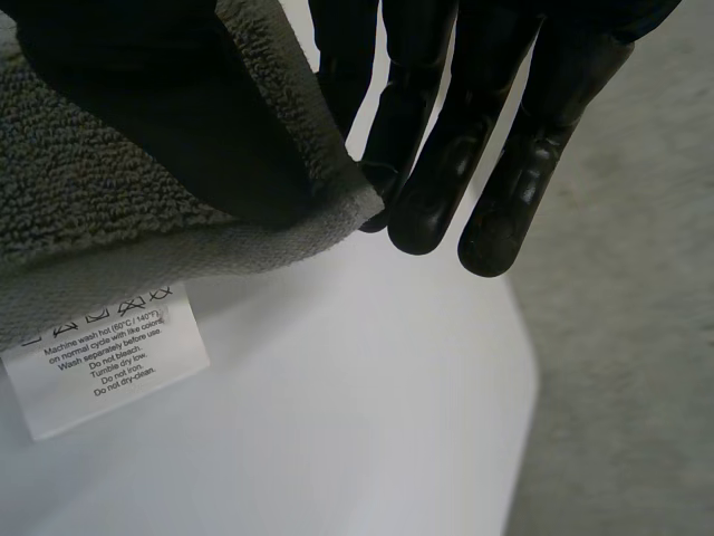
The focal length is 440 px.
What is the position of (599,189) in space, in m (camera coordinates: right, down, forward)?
(0.299, -0.091, 0.530)

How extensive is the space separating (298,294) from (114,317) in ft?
0.34

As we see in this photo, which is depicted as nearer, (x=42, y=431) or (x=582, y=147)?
(x=42, y=431)

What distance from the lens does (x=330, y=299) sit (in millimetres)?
269

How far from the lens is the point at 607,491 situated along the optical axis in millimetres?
646

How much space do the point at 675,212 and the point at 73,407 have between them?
0.59 metres

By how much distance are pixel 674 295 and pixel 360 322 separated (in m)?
0.45

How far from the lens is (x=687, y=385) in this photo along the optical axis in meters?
0.55

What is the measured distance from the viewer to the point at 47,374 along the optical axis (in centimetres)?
14.2

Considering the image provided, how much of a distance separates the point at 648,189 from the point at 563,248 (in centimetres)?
11.5

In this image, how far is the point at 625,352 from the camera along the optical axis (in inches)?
22.56

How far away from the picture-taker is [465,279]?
47.7 cm

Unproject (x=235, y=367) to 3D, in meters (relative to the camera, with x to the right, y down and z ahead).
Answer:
(-0.054, 0.047, 0.201)

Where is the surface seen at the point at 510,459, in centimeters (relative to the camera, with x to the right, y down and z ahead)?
(16.2, 20.1, 45.0)

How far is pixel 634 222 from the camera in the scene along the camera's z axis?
0.52 m

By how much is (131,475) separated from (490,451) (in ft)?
1.14

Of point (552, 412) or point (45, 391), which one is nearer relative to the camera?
point (45, 391)

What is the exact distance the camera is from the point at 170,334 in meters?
0.18

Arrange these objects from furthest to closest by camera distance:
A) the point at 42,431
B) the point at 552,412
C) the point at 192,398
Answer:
the point at 552,412, the point at 192,398, the point at 42,431

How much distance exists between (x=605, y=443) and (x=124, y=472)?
67.2 centimetres

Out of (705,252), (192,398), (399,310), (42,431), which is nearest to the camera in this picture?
(42,431)

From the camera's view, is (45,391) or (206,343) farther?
(206,343)

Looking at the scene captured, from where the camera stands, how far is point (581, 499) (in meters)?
0.67
